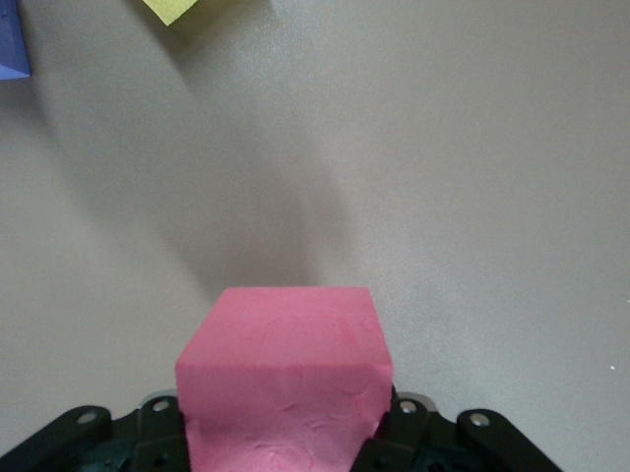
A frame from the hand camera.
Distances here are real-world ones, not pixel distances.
Euclidean pixel (143, 138)–pixel (276, 373):
170 mm
Euclidean pixel (330, 62)–pixel (184, 114):
86 mm
Euclidean pixel (87, 166)–pixel (502, 90):
239 mm
pixel (143, 138) observed depth:
214 mm
pixel (384, 192) distance from lens:
219 mm
distance camera to pixel (502, 90):
211 mm
closest to lens, pixel (276, 373) or pixel (87, 166):
pixel (276, 373)
pixel (184, 114) depth (from camera):
212 mm
